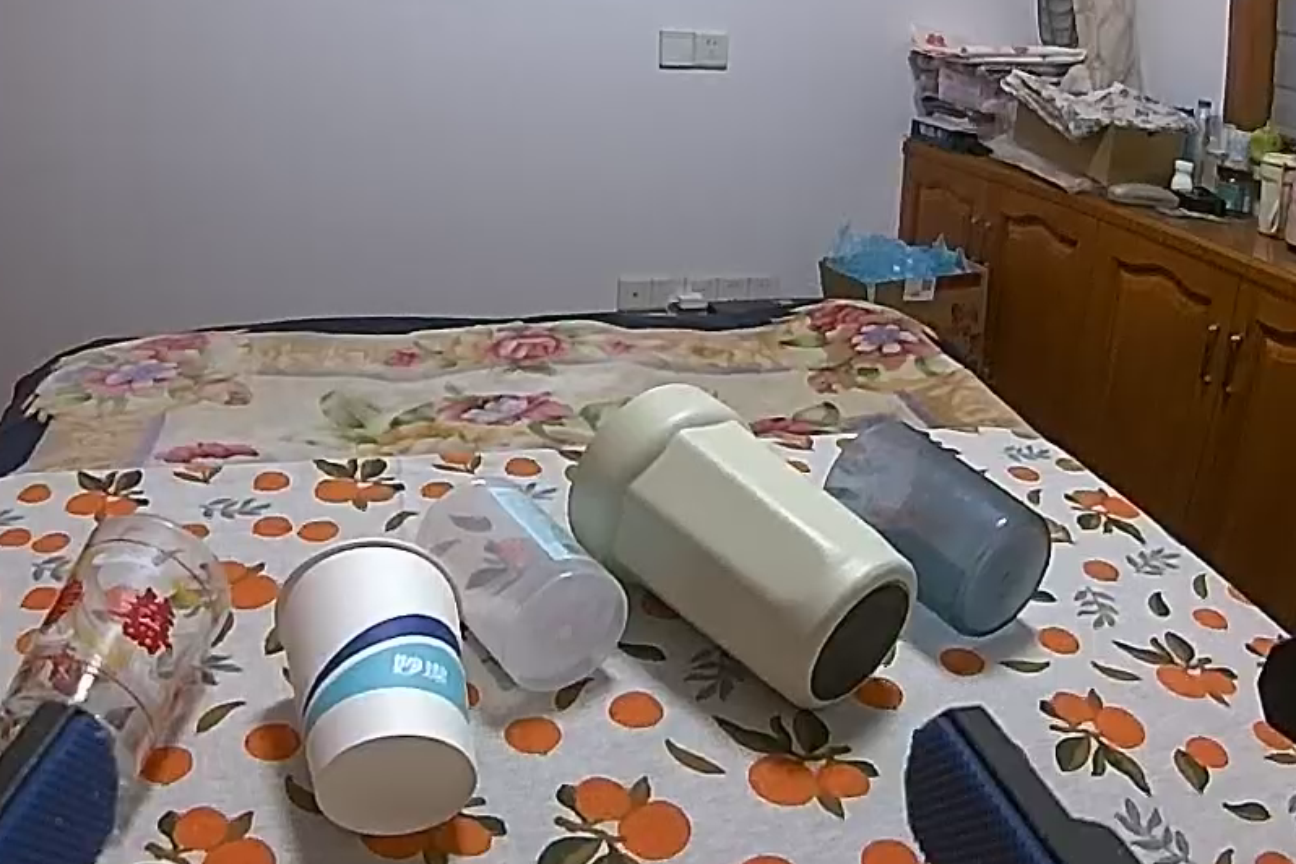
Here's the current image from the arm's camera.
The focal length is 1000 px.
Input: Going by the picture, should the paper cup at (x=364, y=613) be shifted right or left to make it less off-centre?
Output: right
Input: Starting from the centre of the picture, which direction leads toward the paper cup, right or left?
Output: left
